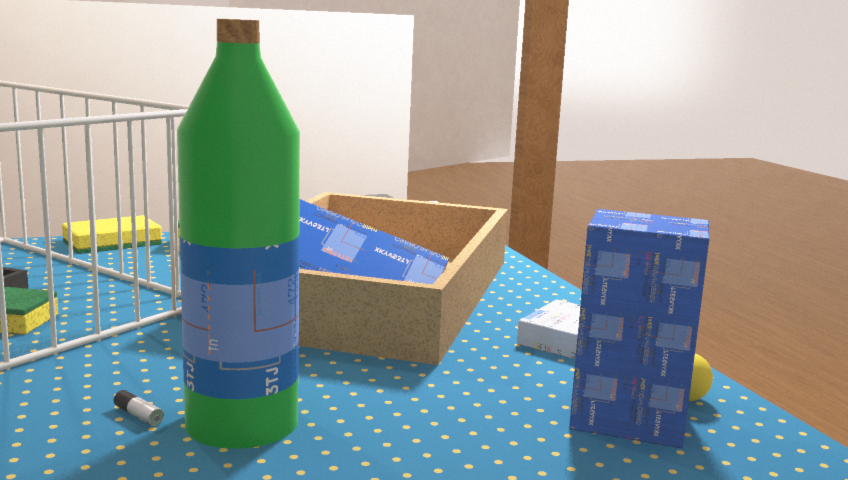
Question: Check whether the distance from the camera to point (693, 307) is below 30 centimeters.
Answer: no

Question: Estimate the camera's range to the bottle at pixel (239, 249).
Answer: 61.5 centimeters

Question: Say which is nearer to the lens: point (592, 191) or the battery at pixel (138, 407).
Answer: the battery at pixel (138, 407)

